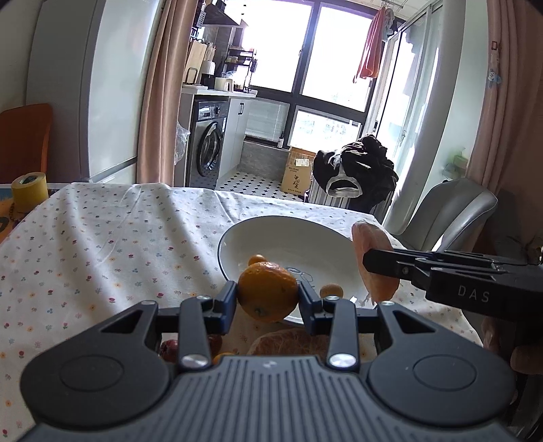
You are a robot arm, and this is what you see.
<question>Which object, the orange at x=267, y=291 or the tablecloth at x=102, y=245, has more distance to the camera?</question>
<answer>The tablecloth.</answer>
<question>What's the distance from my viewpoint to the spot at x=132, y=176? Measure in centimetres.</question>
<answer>~106.4 cm.</answer>
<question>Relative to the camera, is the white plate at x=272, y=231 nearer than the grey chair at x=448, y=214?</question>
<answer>Yes.</answer>
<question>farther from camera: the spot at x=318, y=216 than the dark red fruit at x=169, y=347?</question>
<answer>Yes.</answer>
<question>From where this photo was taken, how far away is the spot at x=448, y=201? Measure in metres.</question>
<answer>~0.975 m.</answer>
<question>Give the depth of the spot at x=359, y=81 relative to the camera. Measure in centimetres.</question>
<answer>~210.3 cm.</answer>
